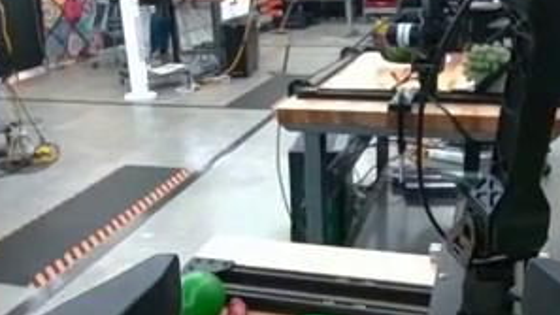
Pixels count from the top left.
Input: please estimate depth for the surface at (144, 49)
Give it in meters. Roughly is fine. Just the number.
Output: 5.7
Input: For this image, determine the depth of the surface at (244, 12). Give it in meters. Roughly is fine. Just the number.
Output: 5.9
Input: What is the distance between the camera and the surface at (51, 232)? Give it in meters. Roughly is fine. Just the number.
Output: 3.0
Input: The surface at (157, 210) is how far from the camera? Give it in meters. Roughly is fine. Just the number.
Output: 3.2
Input: Work out how far the surface at (493, 185) is from the camera's viewpoint. Give it in meters. Roughly is fine. Just the number.
Output: 0.6
